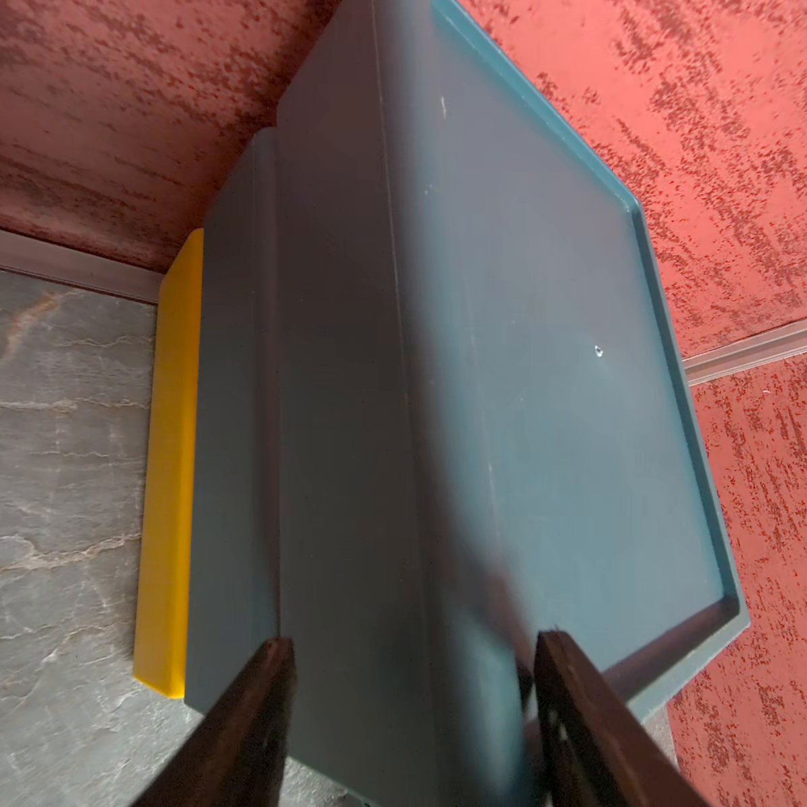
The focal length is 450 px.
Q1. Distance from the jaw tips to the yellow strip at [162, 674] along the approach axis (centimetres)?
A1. approx. 5.6 centimetres

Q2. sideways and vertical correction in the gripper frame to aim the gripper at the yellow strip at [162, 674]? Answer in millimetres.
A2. left by 104 millimetres, then down by 89 millimetres

